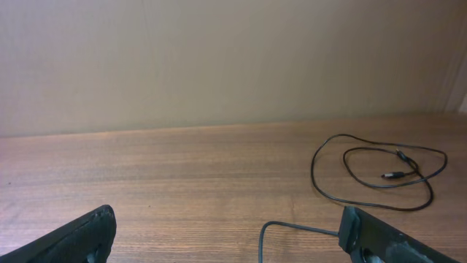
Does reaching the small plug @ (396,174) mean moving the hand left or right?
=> Right.
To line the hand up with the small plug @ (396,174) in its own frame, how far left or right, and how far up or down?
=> 269 mm to the right, then 154 mm down.
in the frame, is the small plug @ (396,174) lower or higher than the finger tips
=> Higher.
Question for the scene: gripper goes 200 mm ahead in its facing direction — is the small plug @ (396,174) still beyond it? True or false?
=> true
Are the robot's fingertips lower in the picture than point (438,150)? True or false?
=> True.
